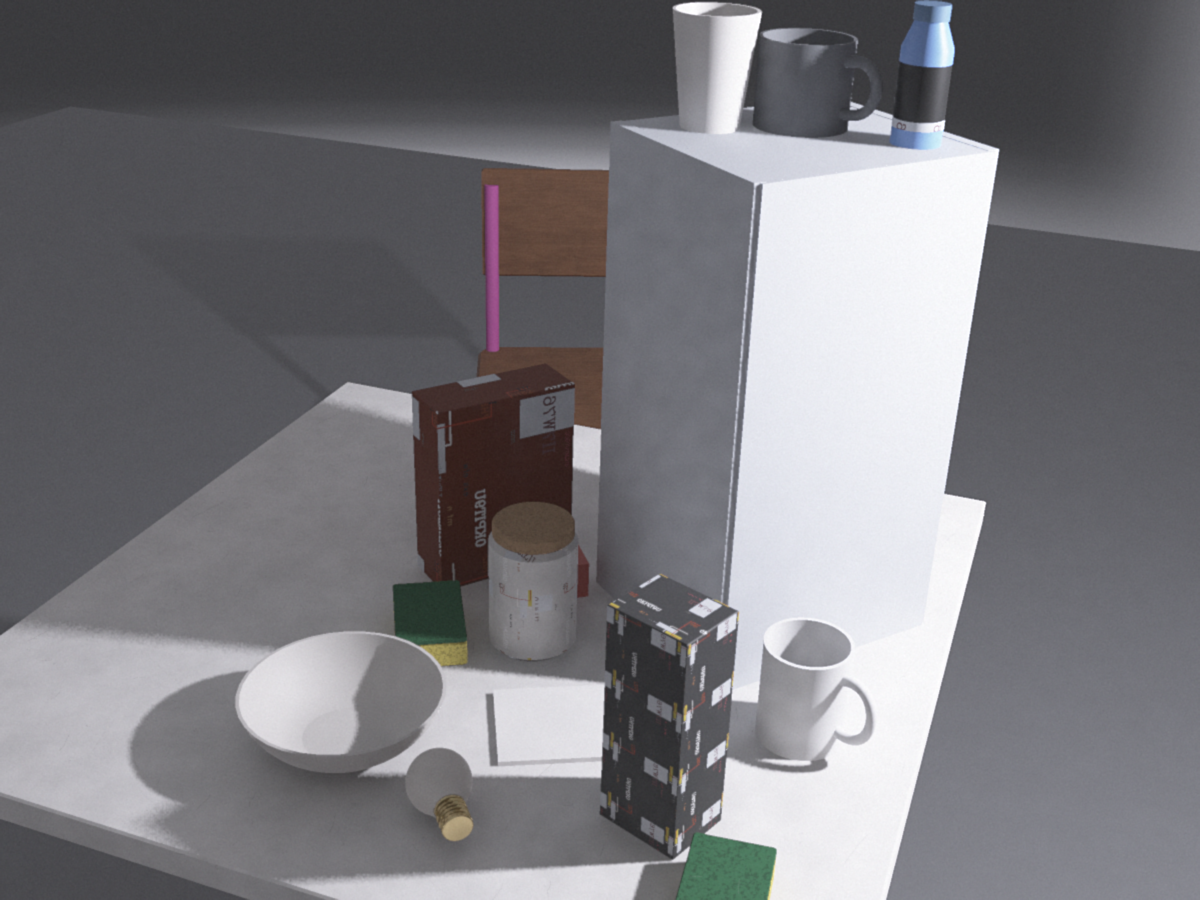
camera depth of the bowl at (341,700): 1.245 meters
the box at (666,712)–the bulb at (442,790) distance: 0.197 meters
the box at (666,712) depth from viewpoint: 1.030 meters
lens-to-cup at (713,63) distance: 1.170 meters
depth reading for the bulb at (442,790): 1.086 meters
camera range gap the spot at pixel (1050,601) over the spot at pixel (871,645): 1.611 meters
